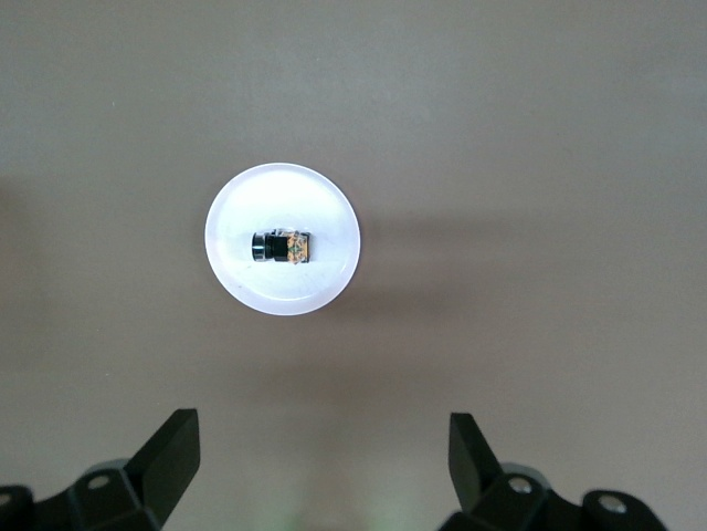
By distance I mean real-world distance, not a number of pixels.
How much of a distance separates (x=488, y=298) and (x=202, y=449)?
0.448 meters

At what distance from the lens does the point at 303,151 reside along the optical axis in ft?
1.647

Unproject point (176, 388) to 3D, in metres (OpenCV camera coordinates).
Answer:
(-0.245, 0.165, 0.579)

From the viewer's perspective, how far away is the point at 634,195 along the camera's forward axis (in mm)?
511

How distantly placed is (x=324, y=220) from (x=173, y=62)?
245mm

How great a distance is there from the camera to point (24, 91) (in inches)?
19.19

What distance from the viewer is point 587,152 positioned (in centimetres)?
49.9

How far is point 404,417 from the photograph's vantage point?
58.6 cm

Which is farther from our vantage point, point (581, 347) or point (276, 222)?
point (581, 347)

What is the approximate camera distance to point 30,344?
0.565 metres

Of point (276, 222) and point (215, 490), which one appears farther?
point (215, 490)

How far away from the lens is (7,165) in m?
0.508

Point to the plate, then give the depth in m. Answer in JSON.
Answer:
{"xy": [325, 288], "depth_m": 0.536}

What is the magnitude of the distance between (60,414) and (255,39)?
0.561 metres

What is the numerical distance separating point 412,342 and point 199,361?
11.20 inches

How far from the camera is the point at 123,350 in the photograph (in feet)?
1.857

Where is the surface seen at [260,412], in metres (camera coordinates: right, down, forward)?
(-0.132, 0.199, 0.587)

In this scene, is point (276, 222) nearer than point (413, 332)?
Yes
